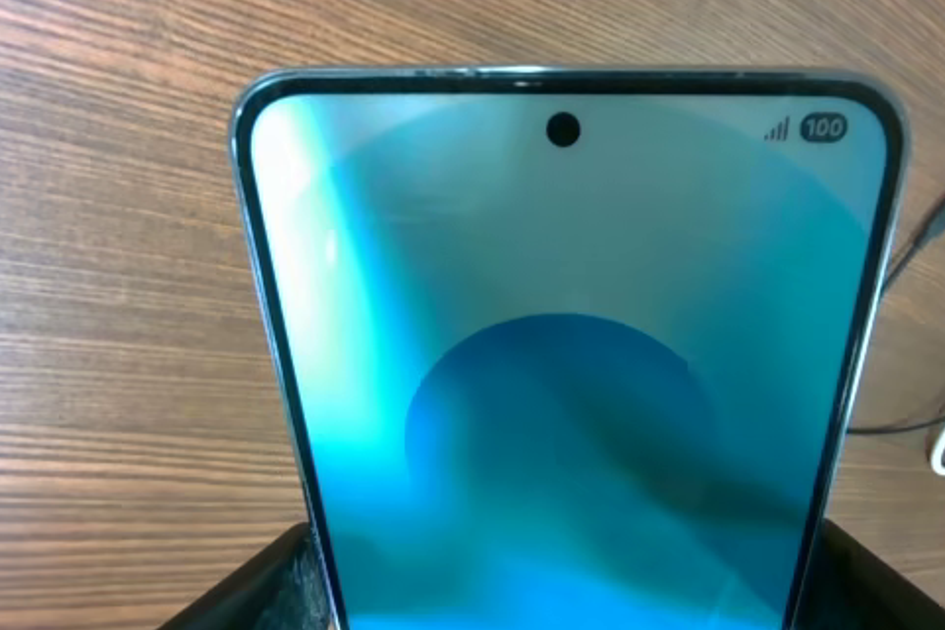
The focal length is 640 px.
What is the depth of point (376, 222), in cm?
7.2
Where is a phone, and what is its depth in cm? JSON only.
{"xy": [568, 246], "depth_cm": 7.2}
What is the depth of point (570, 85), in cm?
6.6
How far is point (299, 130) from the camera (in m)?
0.068
